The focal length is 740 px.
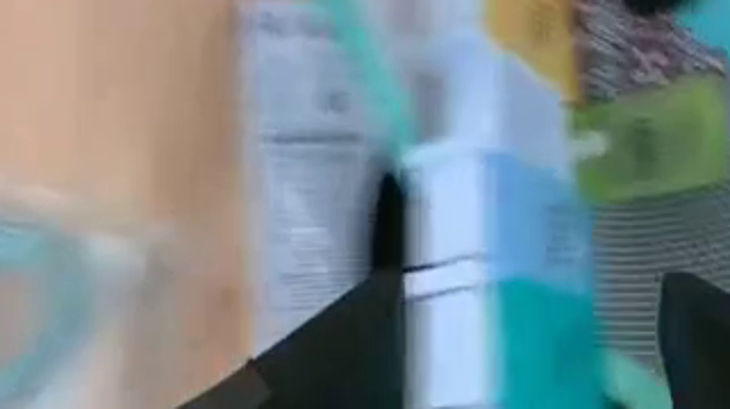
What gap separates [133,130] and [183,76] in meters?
0.027

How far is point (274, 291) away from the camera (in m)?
0.284

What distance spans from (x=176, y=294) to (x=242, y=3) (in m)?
0.114

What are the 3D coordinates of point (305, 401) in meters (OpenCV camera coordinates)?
(-0.005, 0.018, 0.068)

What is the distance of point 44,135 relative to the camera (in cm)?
28.2

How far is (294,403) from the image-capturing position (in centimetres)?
6.7

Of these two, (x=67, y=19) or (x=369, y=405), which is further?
(x=67, y=19)

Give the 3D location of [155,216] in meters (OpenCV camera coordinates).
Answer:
(-0.075, 0.004, 0.283)

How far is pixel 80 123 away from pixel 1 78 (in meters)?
0.031

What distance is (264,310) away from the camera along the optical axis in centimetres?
28.4

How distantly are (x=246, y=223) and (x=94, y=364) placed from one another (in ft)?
0.232

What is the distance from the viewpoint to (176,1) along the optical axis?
0.963 ft

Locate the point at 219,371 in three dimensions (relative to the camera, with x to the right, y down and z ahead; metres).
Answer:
(-0.052, 0.061, 0.280)

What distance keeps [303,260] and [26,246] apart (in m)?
0.095

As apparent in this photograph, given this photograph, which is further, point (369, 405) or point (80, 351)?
point (80, 351)

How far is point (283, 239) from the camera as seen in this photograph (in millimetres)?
286

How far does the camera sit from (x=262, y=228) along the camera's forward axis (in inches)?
11.30

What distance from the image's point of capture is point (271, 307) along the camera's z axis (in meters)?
0.284

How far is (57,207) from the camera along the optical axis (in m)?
0.280

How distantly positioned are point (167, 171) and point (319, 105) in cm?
6.1

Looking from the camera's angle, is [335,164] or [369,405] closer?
[369,405]
